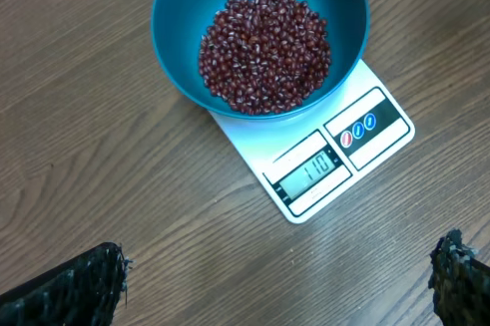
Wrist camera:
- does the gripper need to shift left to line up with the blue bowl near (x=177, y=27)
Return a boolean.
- True
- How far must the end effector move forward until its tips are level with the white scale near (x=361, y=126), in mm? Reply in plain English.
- The approach depth from the fingertips to the white scale near (x=361, y=126) is about 218 mm.
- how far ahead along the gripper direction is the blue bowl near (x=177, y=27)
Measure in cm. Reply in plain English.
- The forward distance from the fingertips along the approach axis to the blue bowl near (x=177, y=27) is 22.3 cm.
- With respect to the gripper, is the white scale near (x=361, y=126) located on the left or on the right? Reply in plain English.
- To line up with the white scale near (x=361, y=126), the gripper must shift right.
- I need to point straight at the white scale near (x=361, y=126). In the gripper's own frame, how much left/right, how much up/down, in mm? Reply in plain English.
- To line the gripper up with the white scale near (x=361, y=126) in its own frame, it should move 77 mm to the right and 46 mm down.
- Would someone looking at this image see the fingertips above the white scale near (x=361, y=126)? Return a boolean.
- False.
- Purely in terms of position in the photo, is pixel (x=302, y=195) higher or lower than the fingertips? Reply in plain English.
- Pixel (x=302, y=195) is higher in the photo.
